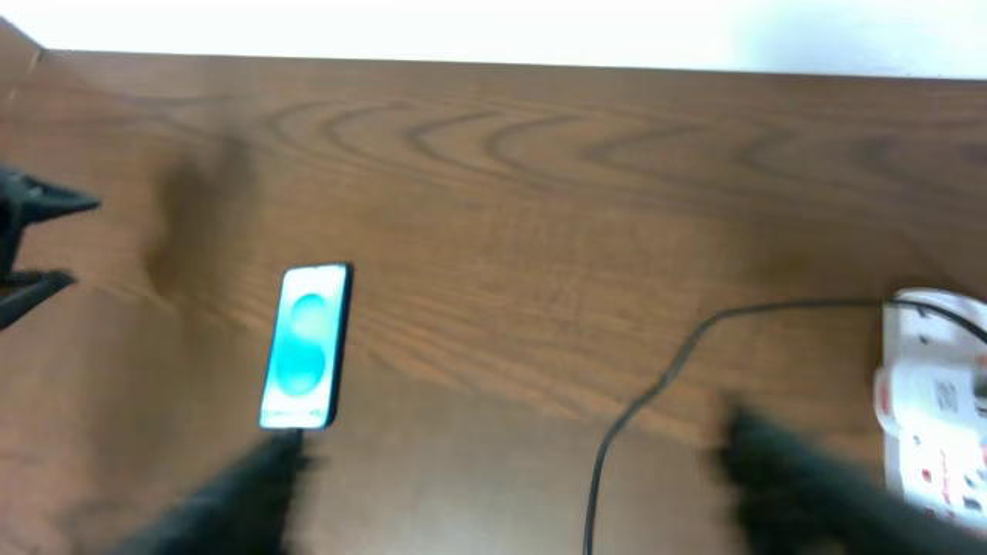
What's the left-right separation from the fingertips to the phone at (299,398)?

176 mm to the left

For this image, determine the depth of the phone.

460 mm

